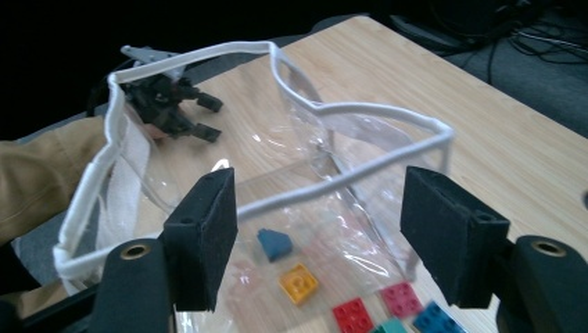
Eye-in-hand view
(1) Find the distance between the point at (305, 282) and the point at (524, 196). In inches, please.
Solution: 11.5 inches
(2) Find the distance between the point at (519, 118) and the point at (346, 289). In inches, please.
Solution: 14.5 inches
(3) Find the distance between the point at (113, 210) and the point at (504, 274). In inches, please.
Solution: 10.2 inches
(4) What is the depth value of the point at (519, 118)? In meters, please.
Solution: 0.446 meters
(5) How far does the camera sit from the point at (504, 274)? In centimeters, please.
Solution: 6.6 centimeters
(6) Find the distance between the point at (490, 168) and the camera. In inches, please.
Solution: 15.7 inches
